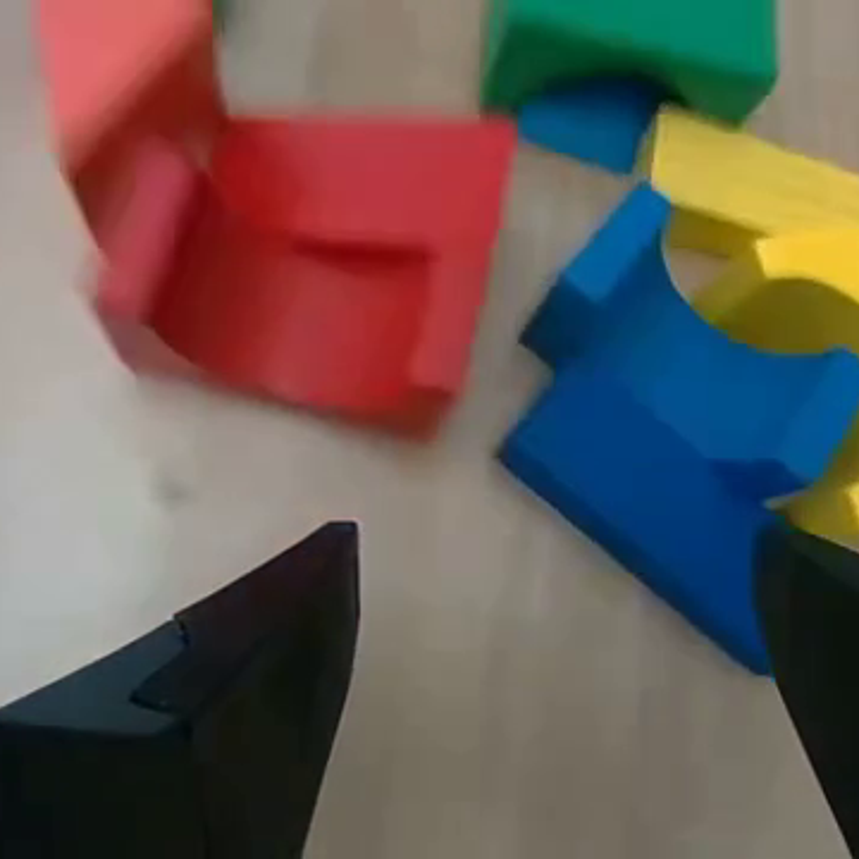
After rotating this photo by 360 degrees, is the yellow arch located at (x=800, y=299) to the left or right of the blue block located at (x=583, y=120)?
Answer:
right
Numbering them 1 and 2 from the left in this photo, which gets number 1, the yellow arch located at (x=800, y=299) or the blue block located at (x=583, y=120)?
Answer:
the blue block
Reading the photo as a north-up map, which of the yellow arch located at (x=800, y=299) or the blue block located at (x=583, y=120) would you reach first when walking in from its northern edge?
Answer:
the blue block
